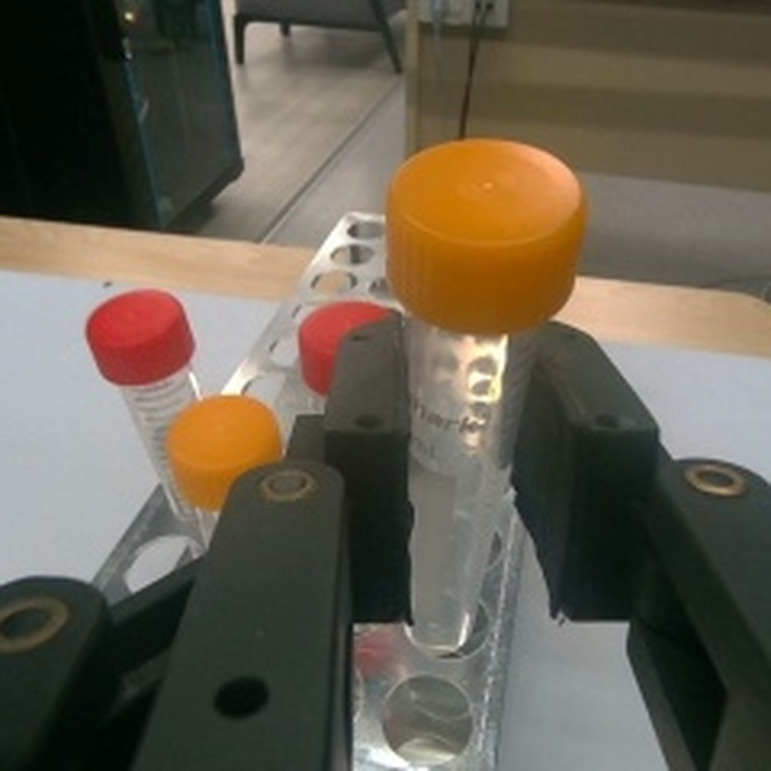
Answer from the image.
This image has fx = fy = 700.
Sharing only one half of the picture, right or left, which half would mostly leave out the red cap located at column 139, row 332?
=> right
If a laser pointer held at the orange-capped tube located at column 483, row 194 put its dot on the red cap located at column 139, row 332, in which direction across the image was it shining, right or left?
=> left
